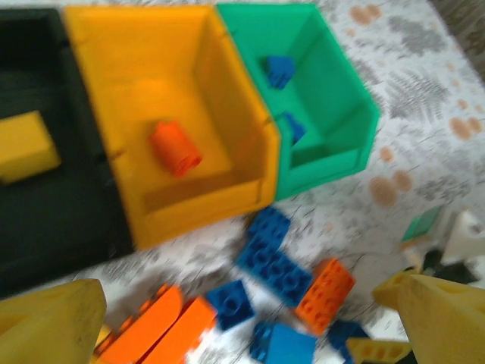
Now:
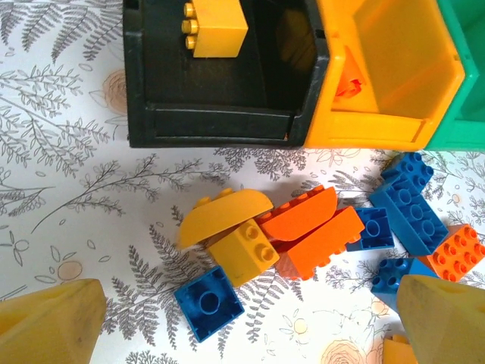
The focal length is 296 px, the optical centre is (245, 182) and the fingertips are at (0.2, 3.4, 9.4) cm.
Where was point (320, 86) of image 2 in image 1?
[120, 204]
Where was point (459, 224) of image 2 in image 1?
[328, 259]
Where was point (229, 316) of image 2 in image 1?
out of view
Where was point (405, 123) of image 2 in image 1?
[241, 190]
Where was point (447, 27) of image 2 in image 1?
[257, 88]
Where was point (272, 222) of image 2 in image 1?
[111, 350]
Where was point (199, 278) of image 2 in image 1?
out of view
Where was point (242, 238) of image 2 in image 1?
out of view
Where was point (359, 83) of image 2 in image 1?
[193, 157]
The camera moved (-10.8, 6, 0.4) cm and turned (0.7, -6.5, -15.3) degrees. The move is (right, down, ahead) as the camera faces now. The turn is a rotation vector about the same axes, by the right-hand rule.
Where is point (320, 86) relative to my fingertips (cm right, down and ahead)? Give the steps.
Same point in image 1: (120, 204)
Lens distortion: small
Corrected for the turn = (120, 204) rotated by (-0.7, 6.5, 15.3) degrees = (156, 179)
Parallax in x = 156 - 320 = -164 px
Pixels from centre = 156 - 245 = -89 px
Depth = (focal length * move right - pixels from centre * move ahead) / parallax = (296 * (-10.8) - (-89) * 0.4) / (-164) = (-3196.8 - (-35.6)) / (-164) = -3161.2 / (-164) = 19.3 cm
Right of the camera = (x - centre x) * depth / focal length = (320 - 245) * 19.3 / 296 = 4.9 cm
Down from the camera = (y - centre y) * depth / focal length = (86 - 182) * 19.3 / 296 = -6.3 cm
From the fingertips = (right, down, depth) - fingertips = (4.9, -6.3, 19.3) - (0.2, 3.4, 9.4) = (4.7, -9.7, 9.9) cm
Would closing now pinch that exact spot? no
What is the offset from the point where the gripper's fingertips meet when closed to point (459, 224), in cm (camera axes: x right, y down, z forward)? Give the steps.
Same point in image 1: (328, 259)
Lens distortion: small
Corrected for the turn = (328, 259) rotated by (-0.7, 6.5, 15.3) degrees = (340, 290)
Parallax in x = 340 - 459 = -119 px
Pixels from centre = 340 - 245 = 95 px
Depth = (focal length * move right - pixels from centre * move ahead) / parallax = (296 * (-10.8) - 95 * 0.4) / (-119) = (-3196.8 - 38) / (-119) = -3234.8 / (-119) = 27.2 cm
Right of the camera ~ 20.0 cm
Down from the camera ~ 3.9 cm
From the fingertips = (right, down, depth) - fingertips = (20.0, 3.9, 27.2) - (0.2, 3.4, 9.4) = (19.8, 0.5, 17.8) cm
Would closing now pinch that exact spot? no
